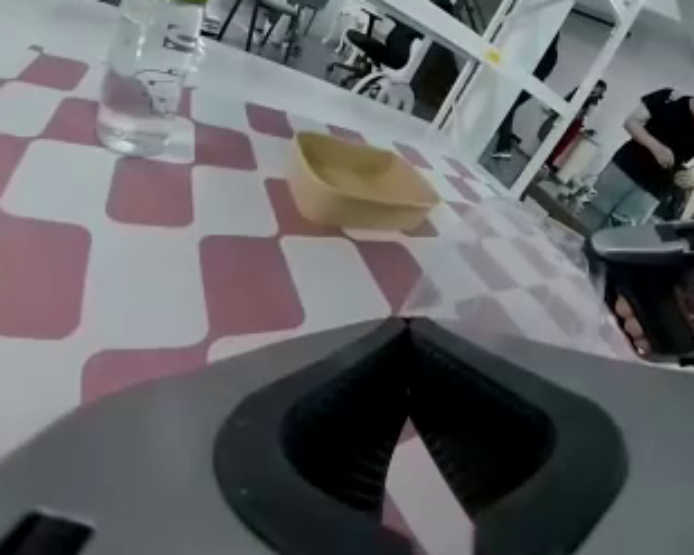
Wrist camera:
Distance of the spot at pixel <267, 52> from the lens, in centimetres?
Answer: Its depth is about 227.9 centimetres.
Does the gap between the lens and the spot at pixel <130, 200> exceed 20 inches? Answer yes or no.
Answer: no
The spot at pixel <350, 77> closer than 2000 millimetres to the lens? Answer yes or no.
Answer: no
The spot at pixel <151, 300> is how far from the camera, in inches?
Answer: Depth: 7.7 inches.
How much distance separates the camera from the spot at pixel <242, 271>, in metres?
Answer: Close to 0.241 metres.
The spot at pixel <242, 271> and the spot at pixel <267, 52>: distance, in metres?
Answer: That's roughly 2.735 metres.
